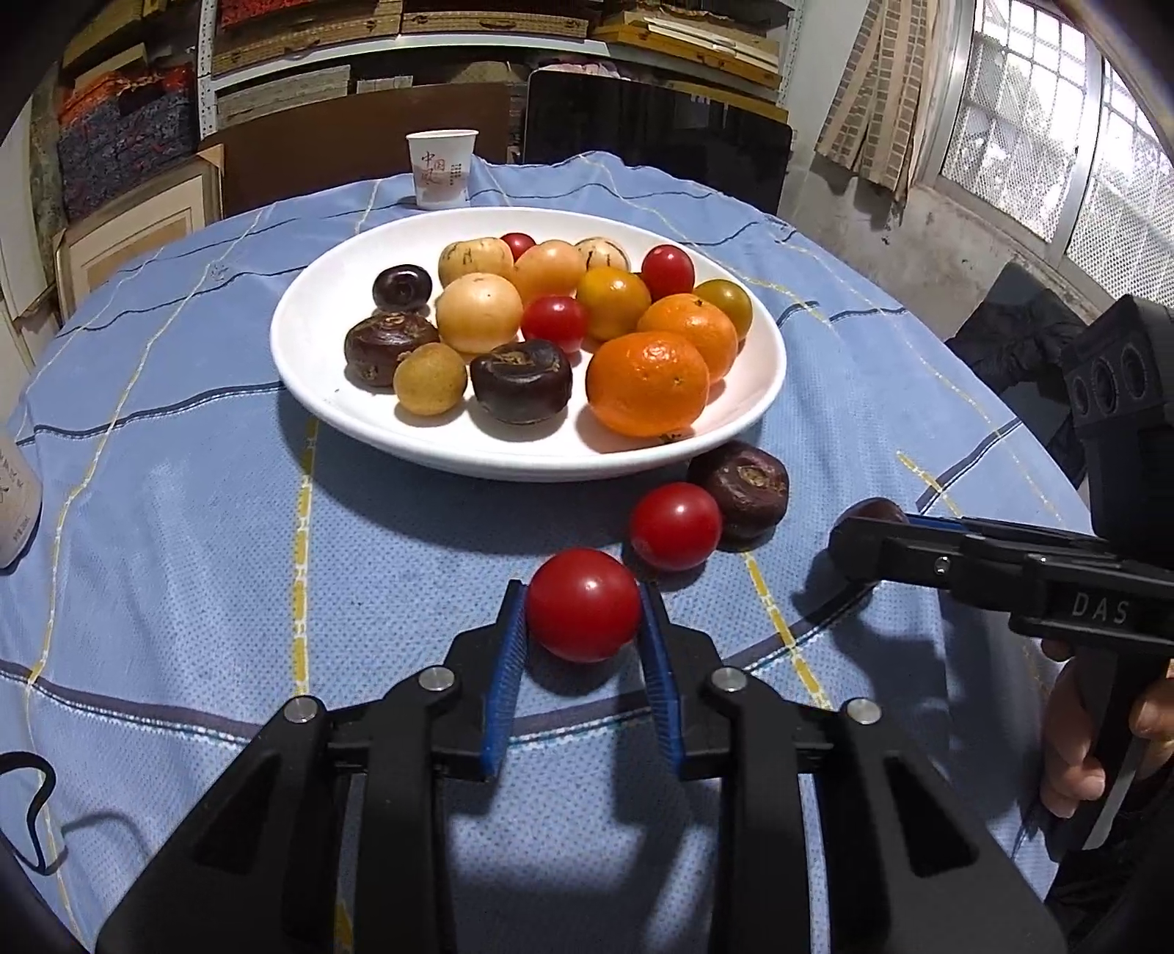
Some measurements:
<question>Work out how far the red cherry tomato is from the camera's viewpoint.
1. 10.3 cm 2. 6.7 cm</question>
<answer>1</answer>
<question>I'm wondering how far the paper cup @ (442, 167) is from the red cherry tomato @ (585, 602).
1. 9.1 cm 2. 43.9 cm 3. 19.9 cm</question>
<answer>2</answer>
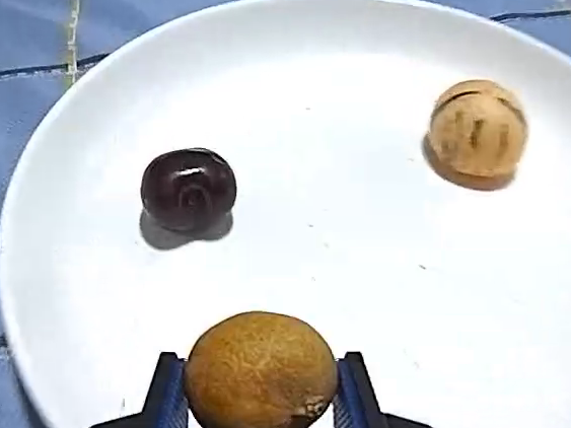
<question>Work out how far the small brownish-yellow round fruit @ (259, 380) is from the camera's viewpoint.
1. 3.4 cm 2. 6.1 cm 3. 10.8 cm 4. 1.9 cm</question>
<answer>3</answer>
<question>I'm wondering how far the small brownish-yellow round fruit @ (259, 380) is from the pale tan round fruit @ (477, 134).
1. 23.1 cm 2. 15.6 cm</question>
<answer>2</answer>
